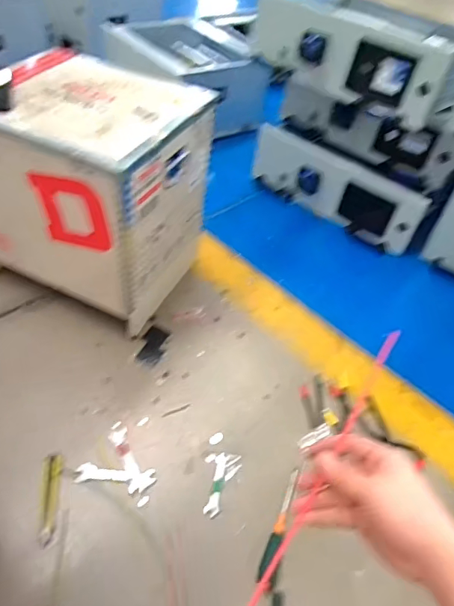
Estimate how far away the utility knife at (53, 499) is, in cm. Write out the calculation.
Opposite edges: (55, 453), (43, 546)
Physical size across the view ≈ 17.6 cm
Size in the image = √((55 − 43)² + (546 − 453)²) = 94 px
Focal length ≈ 460 px
Depth = focal length × physical size ÷ size in the image = 460 × 17.6 ÷ 94 = 86.1 cm
